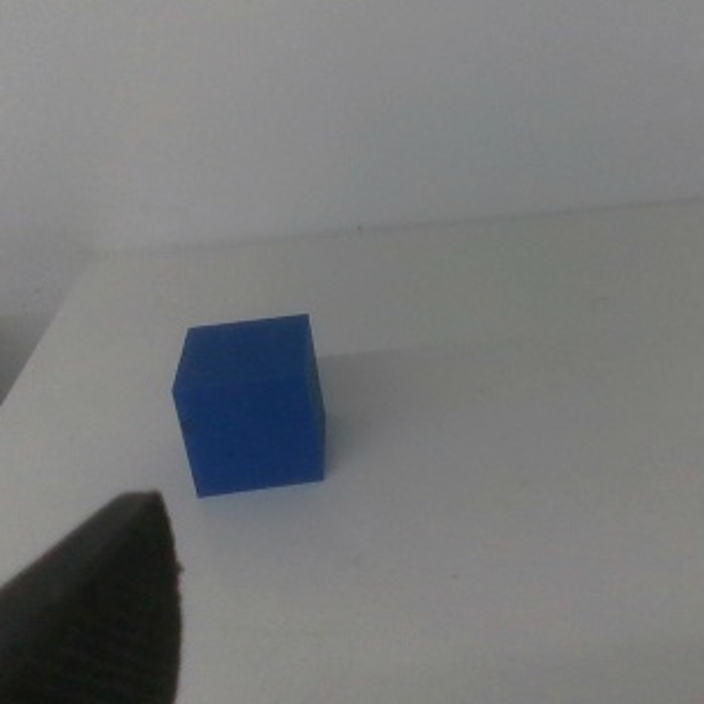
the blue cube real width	54 mm
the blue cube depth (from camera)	398 mm
